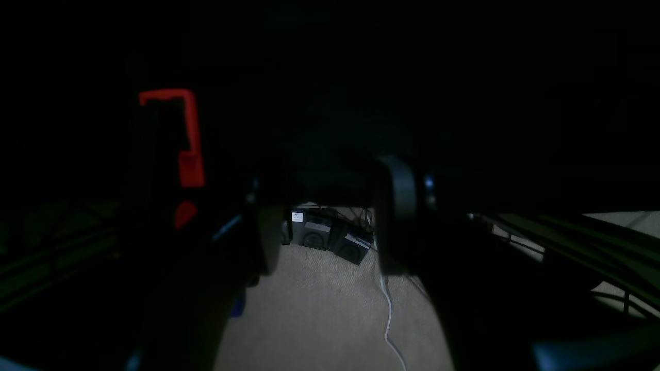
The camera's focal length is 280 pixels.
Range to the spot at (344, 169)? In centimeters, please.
around 16.4 centimeters
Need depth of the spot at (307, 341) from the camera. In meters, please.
around 0.702 meters
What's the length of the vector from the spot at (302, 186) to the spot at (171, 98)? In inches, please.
around 3.5 inches
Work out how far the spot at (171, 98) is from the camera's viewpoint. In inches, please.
around 6.1 inches
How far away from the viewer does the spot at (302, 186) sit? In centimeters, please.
around 16.6 centimeters
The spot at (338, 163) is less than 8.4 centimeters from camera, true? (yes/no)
no
